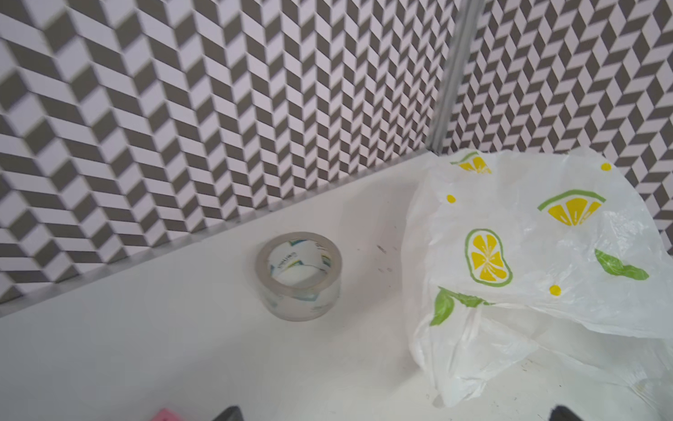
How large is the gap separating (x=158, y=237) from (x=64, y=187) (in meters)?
0.090

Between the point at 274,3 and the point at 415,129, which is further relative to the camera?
the point at 415,129

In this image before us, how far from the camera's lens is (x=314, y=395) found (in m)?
0.253

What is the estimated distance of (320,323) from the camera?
30.1 cm

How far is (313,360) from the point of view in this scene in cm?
27.4

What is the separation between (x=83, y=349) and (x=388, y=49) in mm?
533

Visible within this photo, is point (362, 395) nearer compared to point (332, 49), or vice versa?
point (362, 395)

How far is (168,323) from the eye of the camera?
0.286m

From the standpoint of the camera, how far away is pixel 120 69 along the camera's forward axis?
34.8 centimetres

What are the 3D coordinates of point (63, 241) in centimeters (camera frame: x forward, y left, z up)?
(34.2, 26.1, -3.1)

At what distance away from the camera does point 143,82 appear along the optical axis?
0.366m

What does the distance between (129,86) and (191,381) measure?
281mm

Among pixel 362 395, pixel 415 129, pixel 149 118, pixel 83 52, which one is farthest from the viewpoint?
pixel 415 129

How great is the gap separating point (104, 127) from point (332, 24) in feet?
1.010

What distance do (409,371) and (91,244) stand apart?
1.131ft

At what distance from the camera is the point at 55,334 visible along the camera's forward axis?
10.85 inches

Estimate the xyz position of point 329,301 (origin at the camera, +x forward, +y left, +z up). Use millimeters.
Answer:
(308, 4, -88)

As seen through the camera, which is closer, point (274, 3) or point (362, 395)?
point (362, 395)

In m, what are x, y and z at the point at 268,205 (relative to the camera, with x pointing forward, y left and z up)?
(0.470, 0.094, 0.003)

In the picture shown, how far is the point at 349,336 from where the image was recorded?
0.962ft

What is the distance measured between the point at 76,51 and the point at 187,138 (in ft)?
0.377

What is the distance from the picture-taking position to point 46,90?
32.1cm

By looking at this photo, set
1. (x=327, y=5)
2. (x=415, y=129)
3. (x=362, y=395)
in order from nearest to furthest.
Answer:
1. (x=362, y=395)
2. (x=327, y=5)
3. (x=415, y=129)
